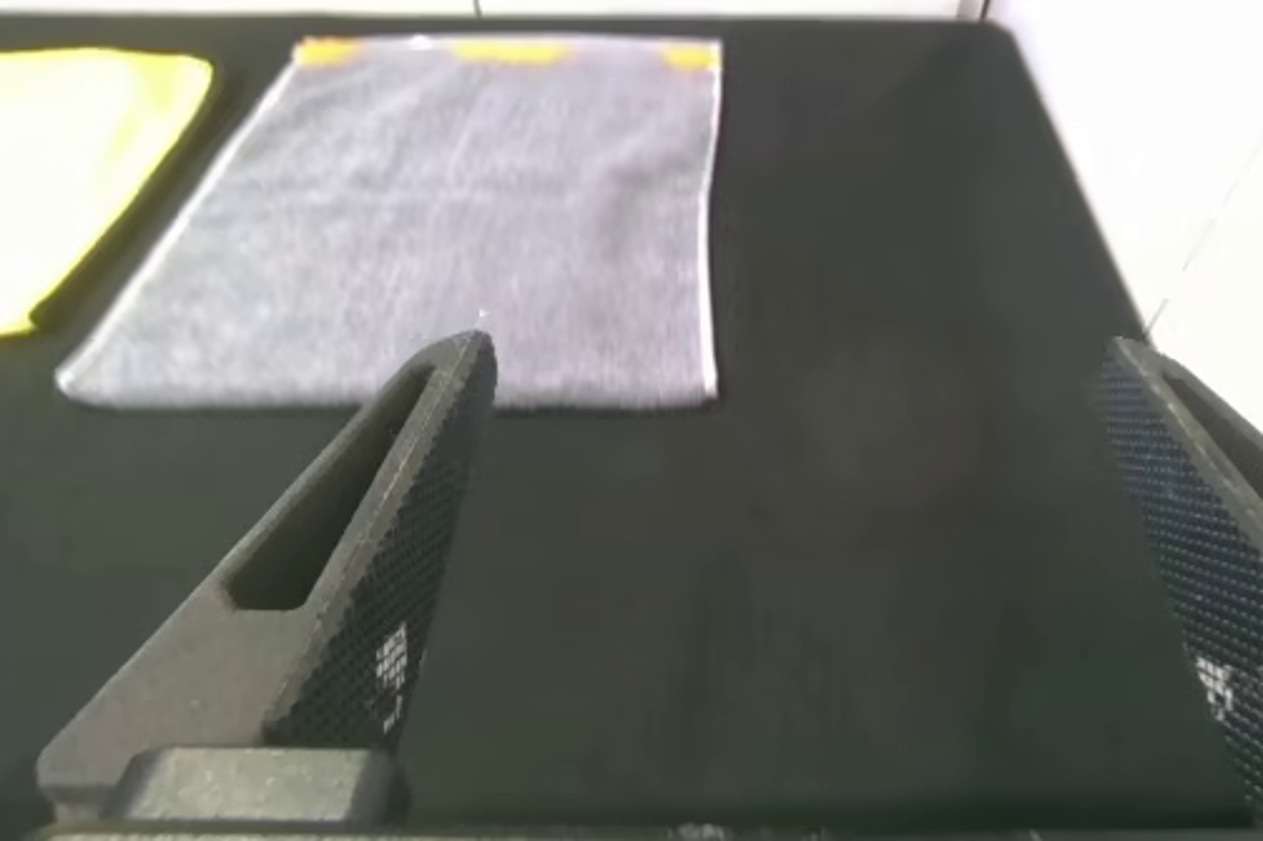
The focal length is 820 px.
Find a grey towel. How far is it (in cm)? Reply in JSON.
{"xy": [453, 189], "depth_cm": 50.7}
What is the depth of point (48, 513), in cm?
36.5
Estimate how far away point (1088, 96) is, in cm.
52.2
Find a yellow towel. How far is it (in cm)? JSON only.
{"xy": [64, 121], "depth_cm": 55.7}
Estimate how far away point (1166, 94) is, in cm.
43.0
